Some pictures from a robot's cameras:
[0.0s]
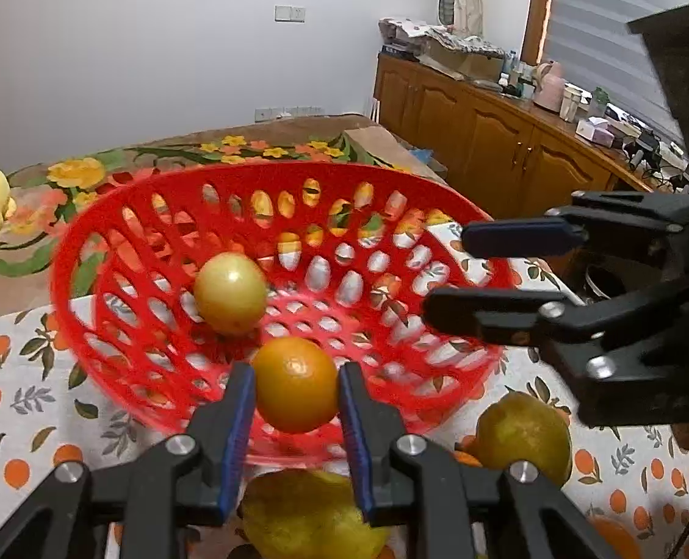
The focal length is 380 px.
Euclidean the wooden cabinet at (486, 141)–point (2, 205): 1820 mm.
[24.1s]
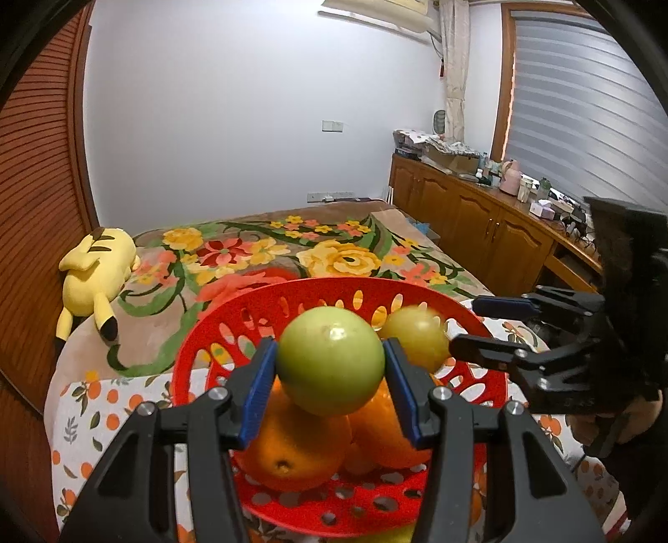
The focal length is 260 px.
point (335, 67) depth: 1465 mm.
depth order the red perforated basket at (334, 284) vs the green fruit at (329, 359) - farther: The red perforated basket.
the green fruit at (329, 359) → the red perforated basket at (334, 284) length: 180 mm.
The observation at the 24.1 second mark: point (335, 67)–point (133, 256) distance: 1843 mm.
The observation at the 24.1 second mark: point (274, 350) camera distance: 106 mm.
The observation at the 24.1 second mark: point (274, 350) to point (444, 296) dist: 189 mm.
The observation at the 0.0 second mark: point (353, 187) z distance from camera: 290 mm.
